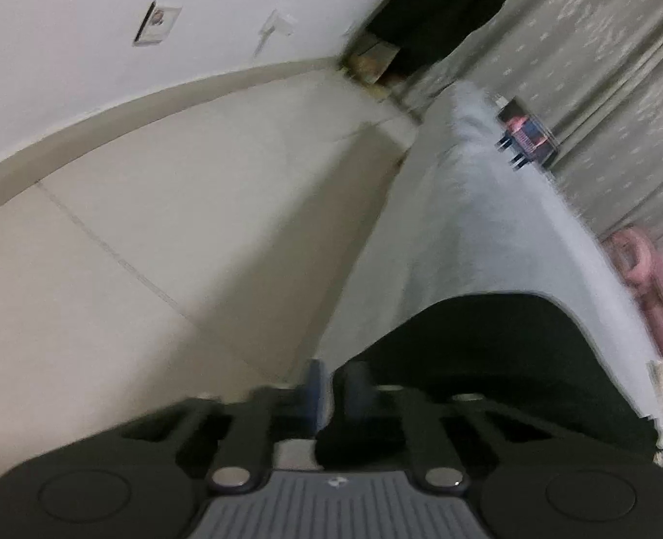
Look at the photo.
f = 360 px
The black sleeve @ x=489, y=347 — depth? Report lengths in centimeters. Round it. Roughly 16 centimeters from the viewpoint.
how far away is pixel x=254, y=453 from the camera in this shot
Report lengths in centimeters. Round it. It's about 7 centimeters away.
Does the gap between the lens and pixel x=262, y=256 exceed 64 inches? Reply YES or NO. NO.
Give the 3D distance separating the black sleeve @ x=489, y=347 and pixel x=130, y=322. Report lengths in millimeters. I'd say 505 millimeters.
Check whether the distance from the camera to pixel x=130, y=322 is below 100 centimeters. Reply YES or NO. YES.
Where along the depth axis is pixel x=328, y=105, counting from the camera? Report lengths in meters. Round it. About 1.43 meters.
